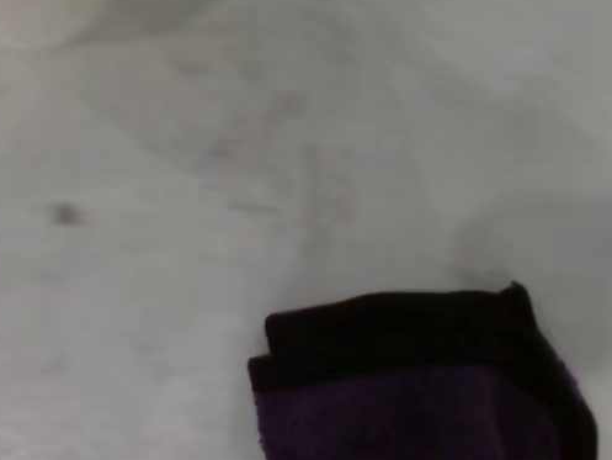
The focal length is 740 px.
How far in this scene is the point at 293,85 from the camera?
0.232m

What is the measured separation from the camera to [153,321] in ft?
0.736

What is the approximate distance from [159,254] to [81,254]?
2.3 cm

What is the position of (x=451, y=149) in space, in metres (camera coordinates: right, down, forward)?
(0.046, -0.025, 0.235)

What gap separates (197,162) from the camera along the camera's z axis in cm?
22.7

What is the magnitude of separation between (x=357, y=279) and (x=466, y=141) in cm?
5.5

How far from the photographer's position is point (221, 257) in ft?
0.747

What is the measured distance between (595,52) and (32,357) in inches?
7.76

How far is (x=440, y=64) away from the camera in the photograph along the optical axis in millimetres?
236

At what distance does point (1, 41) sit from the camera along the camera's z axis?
0.221 metres

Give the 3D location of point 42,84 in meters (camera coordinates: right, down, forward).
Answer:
(-0.081, -0.045, 0.227)

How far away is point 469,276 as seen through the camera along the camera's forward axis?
0.766ft

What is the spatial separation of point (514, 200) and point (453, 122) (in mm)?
31

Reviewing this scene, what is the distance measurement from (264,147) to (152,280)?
0.174ft

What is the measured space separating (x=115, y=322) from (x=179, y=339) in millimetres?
20

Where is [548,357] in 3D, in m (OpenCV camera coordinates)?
(0.072, 0.038, 0.228)

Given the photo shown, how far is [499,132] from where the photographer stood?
23.7 cm

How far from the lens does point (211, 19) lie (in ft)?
0.758
